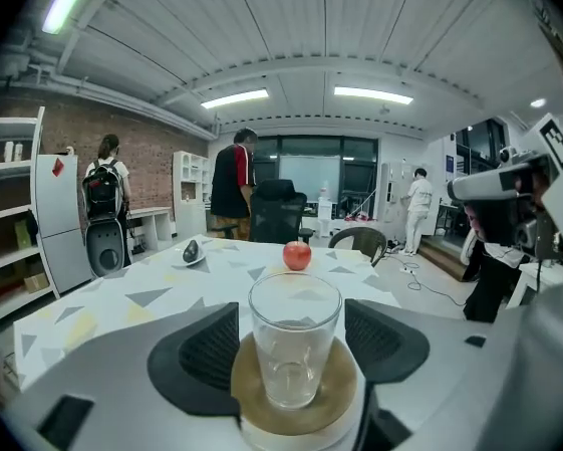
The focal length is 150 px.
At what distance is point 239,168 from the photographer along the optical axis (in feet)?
4.260

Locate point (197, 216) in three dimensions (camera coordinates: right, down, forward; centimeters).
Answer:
(-182.9, -20.2, 308.8)

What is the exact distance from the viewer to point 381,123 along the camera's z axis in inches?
115.14

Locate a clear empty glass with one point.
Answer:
(295, 327)

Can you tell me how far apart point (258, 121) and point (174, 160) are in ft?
7.486

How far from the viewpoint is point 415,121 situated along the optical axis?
2.366 metres

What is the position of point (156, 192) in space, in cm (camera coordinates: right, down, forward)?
(-256.4, -68.4, 260.7)

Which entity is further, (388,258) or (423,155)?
(423,155)

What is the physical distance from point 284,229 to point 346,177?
129.64 inches

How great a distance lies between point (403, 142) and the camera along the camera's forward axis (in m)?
2.956

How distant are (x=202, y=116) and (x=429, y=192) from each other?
516.5 cm

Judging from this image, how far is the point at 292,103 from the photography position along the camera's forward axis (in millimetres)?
2749

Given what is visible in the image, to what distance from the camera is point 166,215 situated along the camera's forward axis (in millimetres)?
2424

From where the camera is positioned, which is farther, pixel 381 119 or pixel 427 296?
pixel 381 119

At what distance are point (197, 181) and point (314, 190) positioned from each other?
3.006 metres

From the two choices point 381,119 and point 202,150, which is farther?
point 202,150

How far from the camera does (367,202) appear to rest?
374.0 centimetres

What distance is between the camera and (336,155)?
369.8cm

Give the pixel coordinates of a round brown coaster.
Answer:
(294,422)
